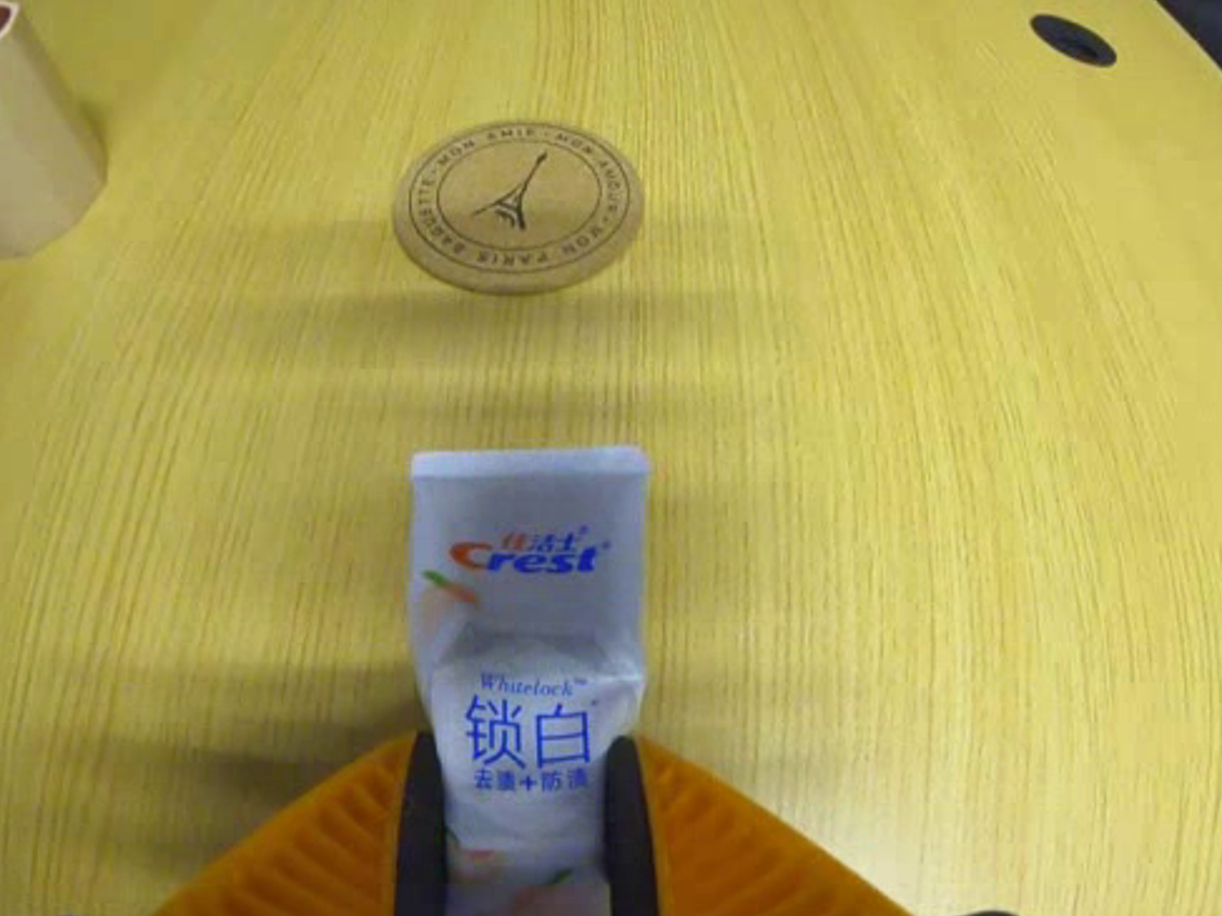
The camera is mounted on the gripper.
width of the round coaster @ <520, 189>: 9.1 centimeters.
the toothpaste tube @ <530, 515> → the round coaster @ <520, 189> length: 19.6 centimeters.
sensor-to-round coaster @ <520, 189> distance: 29.8 centimeters.
